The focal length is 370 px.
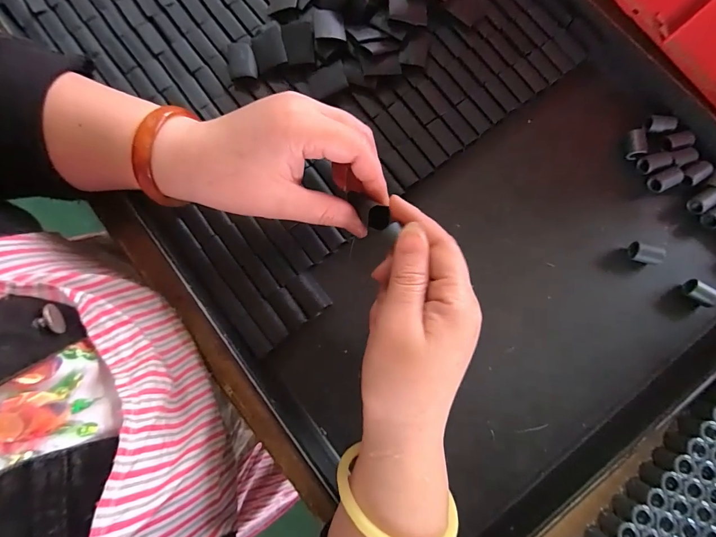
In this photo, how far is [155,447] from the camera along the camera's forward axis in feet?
0.65

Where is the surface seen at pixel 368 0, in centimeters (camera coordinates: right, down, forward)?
(0.9, -21.5, 30.0)

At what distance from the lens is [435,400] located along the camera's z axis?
18.3 centimetres

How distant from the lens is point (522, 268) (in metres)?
0.29

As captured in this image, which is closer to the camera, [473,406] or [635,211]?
[473,406]

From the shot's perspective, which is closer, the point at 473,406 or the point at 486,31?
the point at 473,406

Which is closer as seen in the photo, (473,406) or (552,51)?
(473,406)

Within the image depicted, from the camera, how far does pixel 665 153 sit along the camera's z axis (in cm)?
29.5

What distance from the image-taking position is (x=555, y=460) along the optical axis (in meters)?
0.26

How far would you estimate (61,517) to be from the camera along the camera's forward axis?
6.33 inches

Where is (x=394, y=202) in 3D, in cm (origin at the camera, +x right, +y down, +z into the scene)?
(2.2, -3.9, 22.1)

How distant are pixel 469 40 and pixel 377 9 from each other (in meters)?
0.08

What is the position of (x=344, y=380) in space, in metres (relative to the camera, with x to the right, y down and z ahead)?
(-0.010, 0.083, 0.276)

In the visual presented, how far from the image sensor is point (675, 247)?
0.29 m

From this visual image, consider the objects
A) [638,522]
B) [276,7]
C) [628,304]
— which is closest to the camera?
[638,522]

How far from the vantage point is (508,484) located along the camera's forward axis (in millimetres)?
260

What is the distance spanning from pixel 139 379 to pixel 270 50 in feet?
0.85

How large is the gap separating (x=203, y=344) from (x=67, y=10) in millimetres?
310

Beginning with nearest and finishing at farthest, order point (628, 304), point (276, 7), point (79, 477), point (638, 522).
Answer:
point (79, 477) < point (638, 522) < point (628, 304) < point (276, 7)

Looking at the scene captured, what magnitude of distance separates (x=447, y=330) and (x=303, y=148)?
4.86 inches

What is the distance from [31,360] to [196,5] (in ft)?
1.00

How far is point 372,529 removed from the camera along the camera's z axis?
0.599 ft

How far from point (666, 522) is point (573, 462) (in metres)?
0.06
